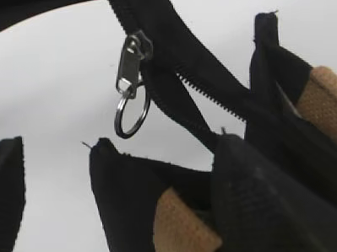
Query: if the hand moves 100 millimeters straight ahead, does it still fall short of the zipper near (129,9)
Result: No
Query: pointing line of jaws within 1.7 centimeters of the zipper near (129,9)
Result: No
